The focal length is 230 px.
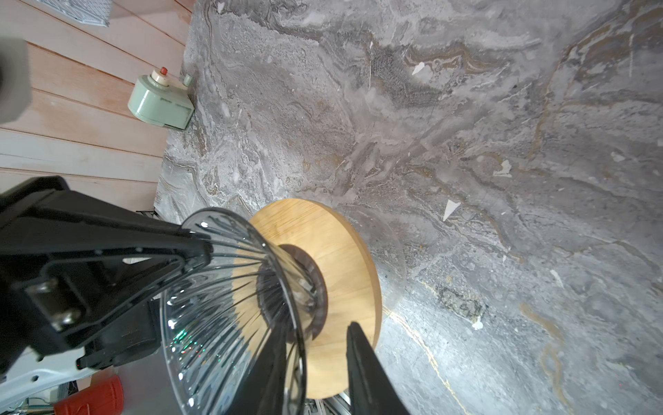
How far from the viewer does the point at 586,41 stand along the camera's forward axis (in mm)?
167

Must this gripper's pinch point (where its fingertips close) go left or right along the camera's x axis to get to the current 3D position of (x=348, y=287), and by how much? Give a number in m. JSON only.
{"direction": "right", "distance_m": 0.020}

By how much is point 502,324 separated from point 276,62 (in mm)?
382

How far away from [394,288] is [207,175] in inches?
14.14

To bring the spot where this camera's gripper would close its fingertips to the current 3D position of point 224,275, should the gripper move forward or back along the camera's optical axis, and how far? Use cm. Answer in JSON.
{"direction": "forward", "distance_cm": 5.4}

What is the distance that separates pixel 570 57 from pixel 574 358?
20.5cm

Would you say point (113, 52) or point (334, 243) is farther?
point (113, 52)

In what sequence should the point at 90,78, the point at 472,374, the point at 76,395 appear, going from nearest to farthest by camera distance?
1. the point at 472,374
2. the point at 90,78
3. the point at 76,395

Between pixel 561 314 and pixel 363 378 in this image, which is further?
pixel 561 314

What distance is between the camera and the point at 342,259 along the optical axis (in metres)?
0.134

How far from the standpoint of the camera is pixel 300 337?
86mm

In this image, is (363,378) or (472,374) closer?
(363,378)

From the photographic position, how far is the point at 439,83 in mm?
217

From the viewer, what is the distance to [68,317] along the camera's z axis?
11.2cm

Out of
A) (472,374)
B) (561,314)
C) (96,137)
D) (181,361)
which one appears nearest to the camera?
(181,361)

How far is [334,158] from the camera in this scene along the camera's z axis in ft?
0.912

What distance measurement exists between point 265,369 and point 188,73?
0.552 meters

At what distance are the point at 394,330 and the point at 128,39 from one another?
0.676 meters

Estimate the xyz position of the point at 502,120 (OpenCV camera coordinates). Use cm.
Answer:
(15.5, -6.5, 19.1)

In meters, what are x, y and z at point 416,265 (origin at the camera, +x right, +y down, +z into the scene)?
(0.098, 0.056, 0.225)

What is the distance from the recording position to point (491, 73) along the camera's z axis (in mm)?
196

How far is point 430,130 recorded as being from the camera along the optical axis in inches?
8.70

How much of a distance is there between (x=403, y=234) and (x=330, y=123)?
14.8 cm

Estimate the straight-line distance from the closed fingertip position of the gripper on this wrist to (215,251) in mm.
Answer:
79

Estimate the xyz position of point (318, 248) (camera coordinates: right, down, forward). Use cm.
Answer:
(0.1, 2.6, 14.3)

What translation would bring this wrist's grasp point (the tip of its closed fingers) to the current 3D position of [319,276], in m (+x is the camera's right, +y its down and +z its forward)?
(0.003, -0.009, 0.048)

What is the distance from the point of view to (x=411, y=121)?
23.1cm
